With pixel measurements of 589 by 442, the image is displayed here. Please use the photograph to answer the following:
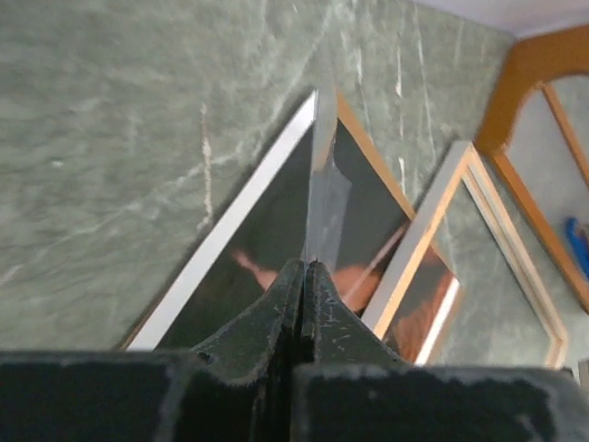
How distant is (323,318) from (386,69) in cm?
41.4

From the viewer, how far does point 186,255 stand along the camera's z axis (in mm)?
339

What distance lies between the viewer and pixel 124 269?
0.313m

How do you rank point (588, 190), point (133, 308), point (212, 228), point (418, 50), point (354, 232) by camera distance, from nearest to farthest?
point (133, 308), point (212, 228), point (354, 232), point (418, 50), point (588, 190)

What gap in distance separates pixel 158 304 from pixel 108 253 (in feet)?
0.154

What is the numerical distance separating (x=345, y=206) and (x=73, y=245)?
22.6cm

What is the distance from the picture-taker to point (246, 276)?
36.7 cm

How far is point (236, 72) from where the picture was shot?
1.173ft

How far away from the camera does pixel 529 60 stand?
1.924 feet

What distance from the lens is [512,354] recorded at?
0.665m

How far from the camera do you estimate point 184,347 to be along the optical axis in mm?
338

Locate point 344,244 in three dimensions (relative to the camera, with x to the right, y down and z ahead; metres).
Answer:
(0.046, 0.021, 0.434)

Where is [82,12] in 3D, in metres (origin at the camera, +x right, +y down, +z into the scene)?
(-0.125, -0.123, 0.289)

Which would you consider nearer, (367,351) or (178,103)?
(367,351)

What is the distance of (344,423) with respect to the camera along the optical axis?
31 mm

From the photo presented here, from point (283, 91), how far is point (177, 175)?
115 mm

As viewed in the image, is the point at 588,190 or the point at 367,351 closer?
the point at 367,351

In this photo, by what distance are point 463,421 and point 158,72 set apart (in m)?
0.325

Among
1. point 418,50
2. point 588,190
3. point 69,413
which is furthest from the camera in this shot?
point 588,190

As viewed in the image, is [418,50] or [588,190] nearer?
[418,50]

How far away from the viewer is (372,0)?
17.67 inches

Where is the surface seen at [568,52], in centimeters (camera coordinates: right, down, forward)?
(33.0, -20.3, 55.2)

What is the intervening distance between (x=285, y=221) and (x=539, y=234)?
0.457 metres
